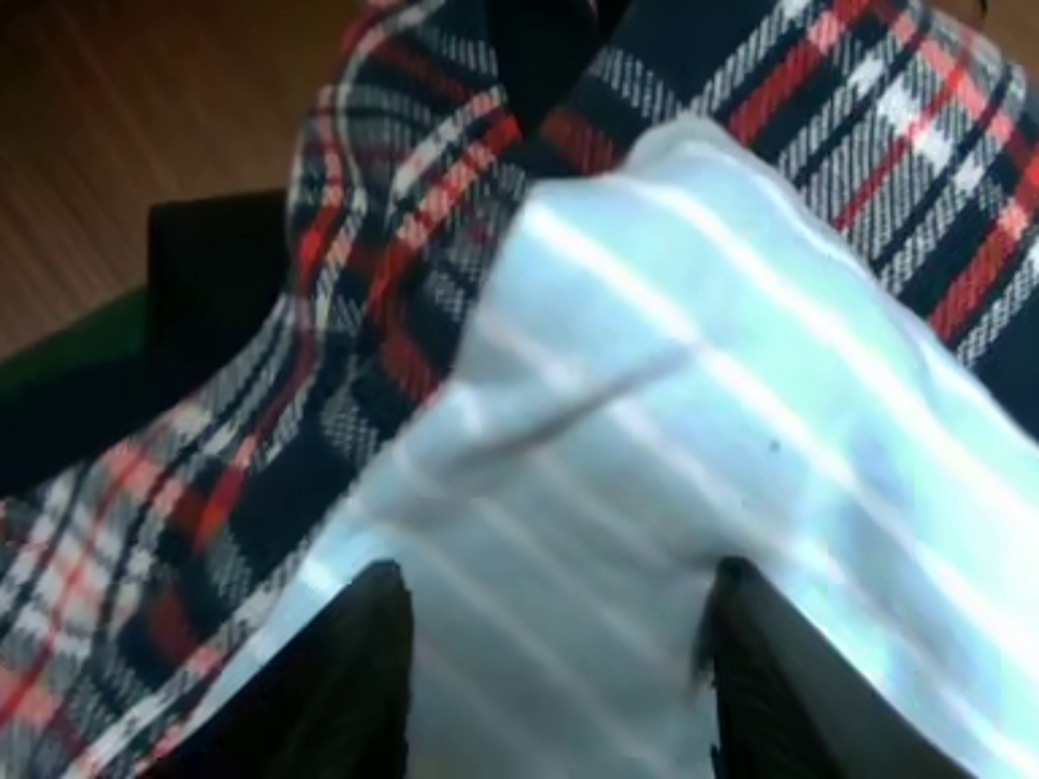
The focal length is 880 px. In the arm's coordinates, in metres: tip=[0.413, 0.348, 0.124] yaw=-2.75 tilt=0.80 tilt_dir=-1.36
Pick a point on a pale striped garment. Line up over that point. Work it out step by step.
Pale striped garment: at (731, 401)
Where the gripper would land: (561, 605)
Offset right in the image ≈ 0.015 m
Offset up in the image ≈ 0.020 m
Image right, in the arm's axes = (cos(yaw), sin(yaw)) = (cos(-2.75), sin(-2.75)) = (-0.924, -0.382)
Image up, in the arm's axes = (-sin(yaw), cos(yaw)) = (0.382, -0.924)
Move = offset right × image right + offset up × image up = 0.015 × (-0.924, -0.382) + 0.020 × (0.382, -0.924) = (-0.006, -0.024) m
Goal = tip + move = (0.413, 0.348) + (-0.006, -0.024) = (0.407, 0.324) m
Distance to move = √((-0.006)² + (-0.024)²) = 0.025 m
Already lined up (within 0.02 m)? 0.025 ≥ 0.02, so no
